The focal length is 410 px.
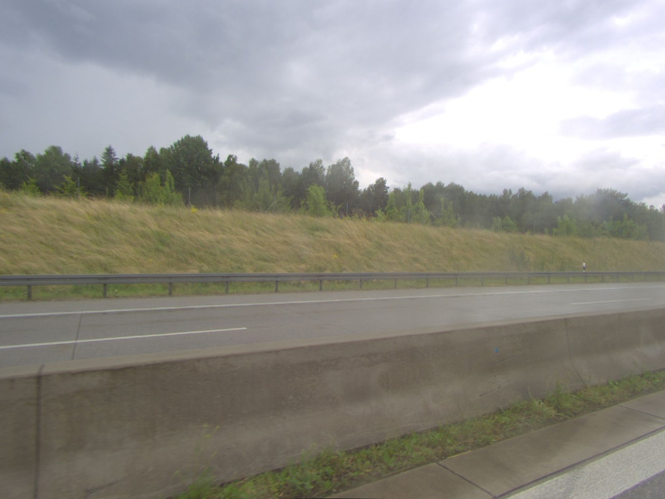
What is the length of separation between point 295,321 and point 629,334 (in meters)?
6.16

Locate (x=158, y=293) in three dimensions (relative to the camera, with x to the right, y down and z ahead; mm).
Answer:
(-5730, 1406, 13503)

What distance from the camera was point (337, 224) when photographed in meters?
26.9

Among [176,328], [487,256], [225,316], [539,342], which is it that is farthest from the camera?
[487,256]

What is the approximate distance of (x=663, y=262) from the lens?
7.43 metres

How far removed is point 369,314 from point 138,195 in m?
21.5

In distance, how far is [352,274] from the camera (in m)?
18.0

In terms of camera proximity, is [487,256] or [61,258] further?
[487,256]

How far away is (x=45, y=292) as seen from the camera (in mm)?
13395

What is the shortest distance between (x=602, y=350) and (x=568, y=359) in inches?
29.9

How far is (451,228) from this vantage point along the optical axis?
107 feet

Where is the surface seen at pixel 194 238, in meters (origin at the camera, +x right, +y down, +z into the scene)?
(-6.96, -0.50, 20.68)

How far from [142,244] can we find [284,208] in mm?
9393

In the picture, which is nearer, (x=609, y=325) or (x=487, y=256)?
(x=609, y=325)

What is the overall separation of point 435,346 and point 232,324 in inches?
226

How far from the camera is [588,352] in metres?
4.67

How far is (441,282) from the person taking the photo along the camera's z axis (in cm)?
2082

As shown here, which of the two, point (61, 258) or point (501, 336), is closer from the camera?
point (501, 336)

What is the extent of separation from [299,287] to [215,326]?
8305mm

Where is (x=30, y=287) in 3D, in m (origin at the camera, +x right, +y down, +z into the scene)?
(-10.85, 1.33, 14.80)

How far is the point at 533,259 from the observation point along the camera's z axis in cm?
3101

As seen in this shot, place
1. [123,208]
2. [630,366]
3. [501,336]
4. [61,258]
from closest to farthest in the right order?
[501,336], [630,366], [61,258], [123,208]

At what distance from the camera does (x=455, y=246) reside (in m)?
29.8
